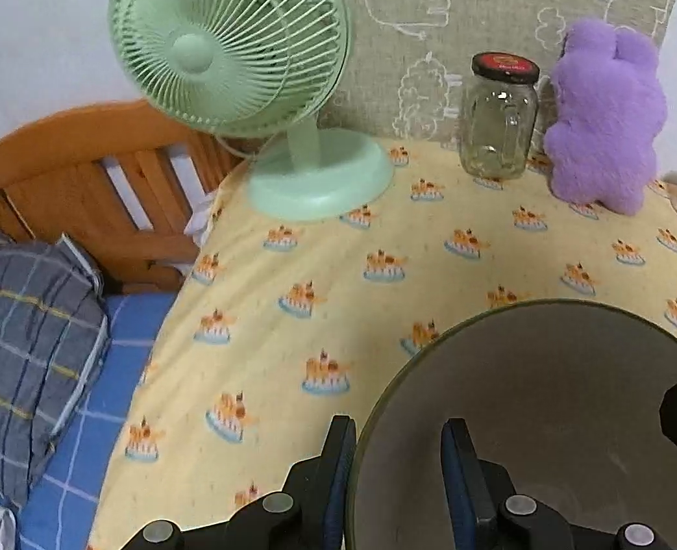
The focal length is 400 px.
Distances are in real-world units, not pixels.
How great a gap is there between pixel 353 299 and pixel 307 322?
0.143ft

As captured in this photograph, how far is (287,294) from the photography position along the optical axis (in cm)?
35.3

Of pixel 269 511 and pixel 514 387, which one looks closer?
pixel 269 511

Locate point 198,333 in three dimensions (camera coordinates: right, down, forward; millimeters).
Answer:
(-124, 48, 336)

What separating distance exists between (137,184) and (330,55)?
51.1cm

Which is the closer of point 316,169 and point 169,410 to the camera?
point 169,410

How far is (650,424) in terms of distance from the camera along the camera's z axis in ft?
0.318

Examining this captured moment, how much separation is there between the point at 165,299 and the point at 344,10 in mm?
689

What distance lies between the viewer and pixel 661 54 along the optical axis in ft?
1.003

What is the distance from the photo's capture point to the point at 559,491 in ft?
0.385

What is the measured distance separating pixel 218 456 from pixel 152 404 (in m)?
0.079

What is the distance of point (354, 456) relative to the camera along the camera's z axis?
101 mm

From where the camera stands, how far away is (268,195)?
0.431 metres

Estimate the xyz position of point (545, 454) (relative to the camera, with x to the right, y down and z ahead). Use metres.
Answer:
(0.075, 0.066, 0.122)

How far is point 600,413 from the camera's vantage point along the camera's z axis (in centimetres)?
11.2

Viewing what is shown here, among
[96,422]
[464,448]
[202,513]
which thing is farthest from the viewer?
[96,422]

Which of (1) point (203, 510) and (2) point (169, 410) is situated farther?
(2) point (169, 410)

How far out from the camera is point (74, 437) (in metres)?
0.605

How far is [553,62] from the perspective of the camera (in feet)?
1.226

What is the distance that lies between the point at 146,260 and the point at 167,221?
15.8 centimetres

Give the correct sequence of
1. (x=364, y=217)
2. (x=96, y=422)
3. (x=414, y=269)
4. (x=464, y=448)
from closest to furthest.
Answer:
(x=464, y=448)
(x=414, y=269)
(x=364, y=217)
(x=96, y=422)

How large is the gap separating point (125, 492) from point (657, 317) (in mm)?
488

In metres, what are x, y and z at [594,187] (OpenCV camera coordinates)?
(0.271, -0.103, 0.361)
